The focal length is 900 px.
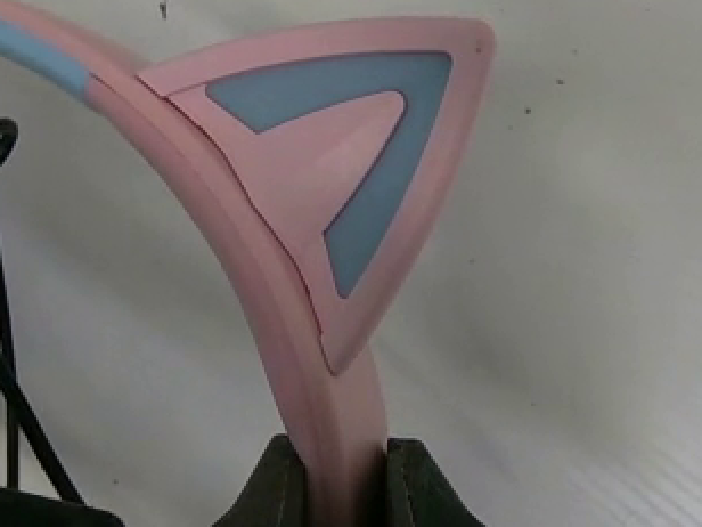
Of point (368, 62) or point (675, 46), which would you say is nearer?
point (368, 62)

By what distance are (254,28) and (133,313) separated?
0.11 metres

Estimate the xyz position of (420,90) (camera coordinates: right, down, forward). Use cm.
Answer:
(1.0, -2.4, 12.6)

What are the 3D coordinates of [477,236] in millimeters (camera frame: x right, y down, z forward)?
(35, -7, 250)

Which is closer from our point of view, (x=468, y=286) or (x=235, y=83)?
(x=235, y=83)

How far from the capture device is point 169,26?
286 millimetres

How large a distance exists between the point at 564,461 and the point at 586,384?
0.079 ft

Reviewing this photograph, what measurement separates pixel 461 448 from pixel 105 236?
142 millimetres

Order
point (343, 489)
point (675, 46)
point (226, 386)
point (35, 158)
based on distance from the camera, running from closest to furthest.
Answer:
point (343, 489) < point (675, 46) < point (226, 386) < point (35, 158)

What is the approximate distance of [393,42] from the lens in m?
0.13

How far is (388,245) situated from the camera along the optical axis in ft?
0.42

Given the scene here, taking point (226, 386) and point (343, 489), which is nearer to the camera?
point (343, 489)

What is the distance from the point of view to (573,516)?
249 millimetres

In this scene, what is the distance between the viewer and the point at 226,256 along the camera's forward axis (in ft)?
0.43

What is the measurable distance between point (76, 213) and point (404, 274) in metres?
0.21

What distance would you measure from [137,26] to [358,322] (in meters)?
0.20

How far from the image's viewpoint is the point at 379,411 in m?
0.14

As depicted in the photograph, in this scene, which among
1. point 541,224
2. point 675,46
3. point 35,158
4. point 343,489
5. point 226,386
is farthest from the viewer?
point 35,158

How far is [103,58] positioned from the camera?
0.448 feet

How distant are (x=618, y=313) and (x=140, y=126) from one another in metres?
0.15

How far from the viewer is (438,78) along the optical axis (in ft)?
0.41

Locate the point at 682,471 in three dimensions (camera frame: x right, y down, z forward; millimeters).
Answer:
(88, 55, 233)

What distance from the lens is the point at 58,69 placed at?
137 mm
